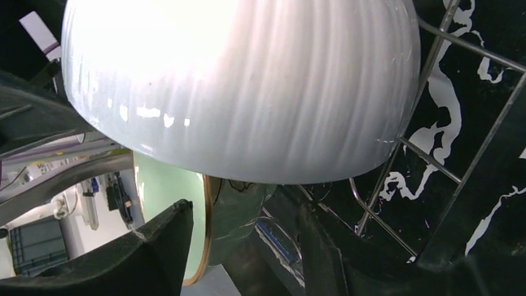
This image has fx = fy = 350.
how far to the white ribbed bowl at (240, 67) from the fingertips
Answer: About 8.4 centimetres.
